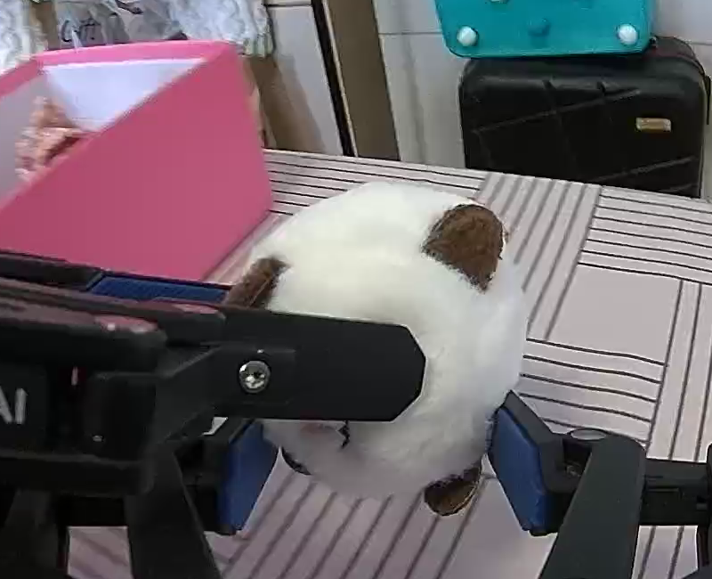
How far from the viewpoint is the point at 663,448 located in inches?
9.14

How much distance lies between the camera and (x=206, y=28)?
1290 millimetres

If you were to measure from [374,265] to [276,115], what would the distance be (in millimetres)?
1389

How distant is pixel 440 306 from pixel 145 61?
0.338 meters

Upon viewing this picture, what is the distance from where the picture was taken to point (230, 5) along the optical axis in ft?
4.143

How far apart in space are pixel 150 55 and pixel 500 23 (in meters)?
0.613

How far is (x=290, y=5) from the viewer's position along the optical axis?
4.234 feet

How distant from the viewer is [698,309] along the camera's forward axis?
0.285 m

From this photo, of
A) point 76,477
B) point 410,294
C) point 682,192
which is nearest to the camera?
point 76,477

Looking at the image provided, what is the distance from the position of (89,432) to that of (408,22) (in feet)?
3.758

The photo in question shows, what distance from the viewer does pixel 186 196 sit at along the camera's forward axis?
343 mm

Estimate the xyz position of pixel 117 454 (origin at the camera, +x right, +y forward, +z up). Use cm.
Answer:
(-2.7, 7.0, -1.9)

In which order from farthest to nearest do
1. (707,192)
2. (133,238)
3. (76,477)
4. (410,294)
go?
(707,192) → (133,238) → (410,294) → (76,477)

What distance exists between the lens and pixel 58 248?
0.898ft

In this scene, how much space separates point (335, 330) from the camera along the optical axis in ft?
0.362

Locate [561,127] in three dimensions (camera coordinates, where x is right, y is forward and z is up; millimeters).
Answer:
(281, 862, 220)

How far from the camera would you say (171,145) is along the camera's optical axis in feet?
1.062

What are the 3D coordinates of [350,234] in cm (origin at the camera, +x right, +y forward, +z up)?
(-0.1, 13.2, 1.1)

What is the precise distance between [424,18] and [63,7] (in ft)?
3.089

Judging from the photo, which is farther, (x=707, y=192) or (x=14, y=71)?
(x=707, y=192)

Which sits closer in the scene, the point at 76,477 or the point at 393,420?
the point at 76,477

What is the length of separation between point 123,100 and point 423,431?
0.373 m

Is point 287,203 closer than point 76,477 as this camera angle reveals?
No
